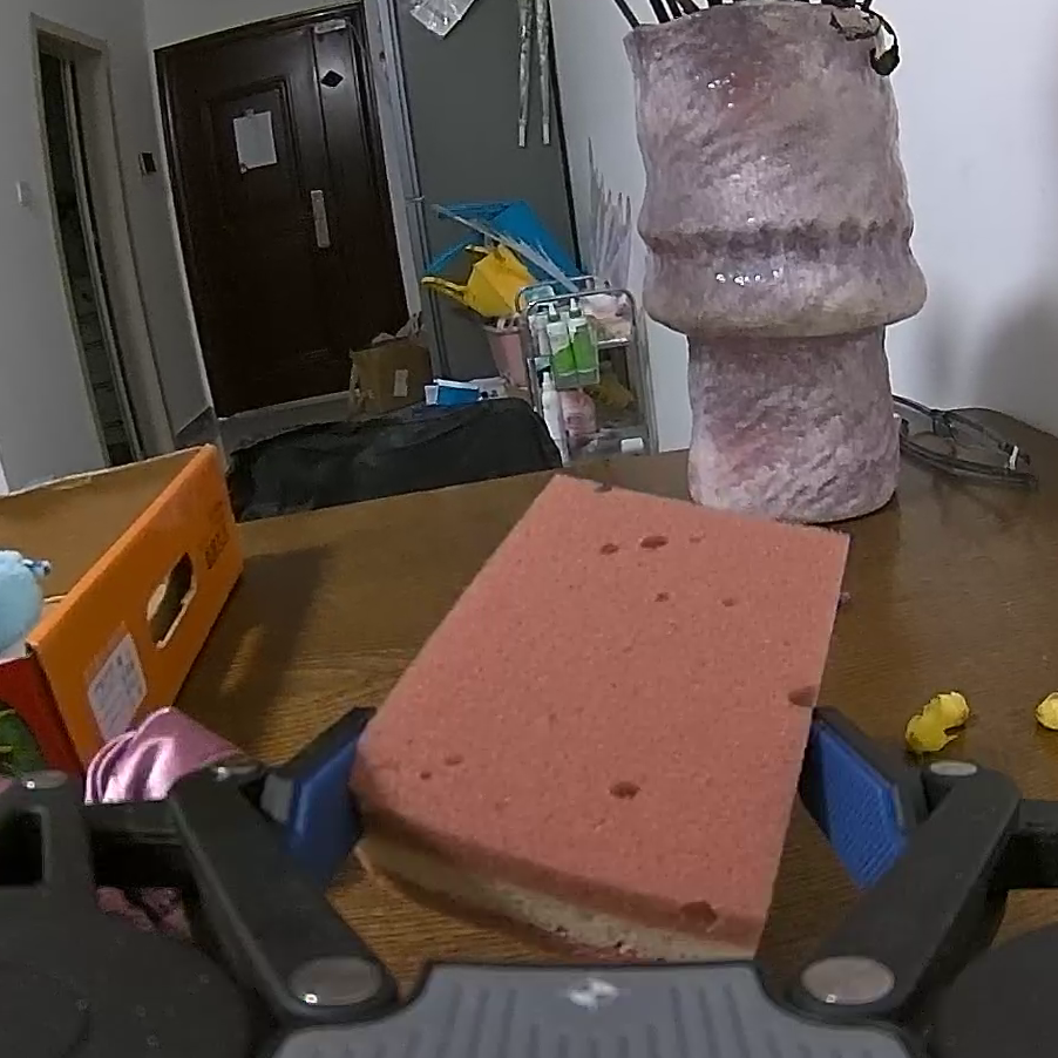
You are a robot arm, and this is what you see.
| the tall purple vase at (771,296) distance from lens | 353 mm |
| breadth of the pink sponge at (630,683) | 63 mm |
| farther object (the pink sponge at (630,683) | the box at (8,706)) | The box |
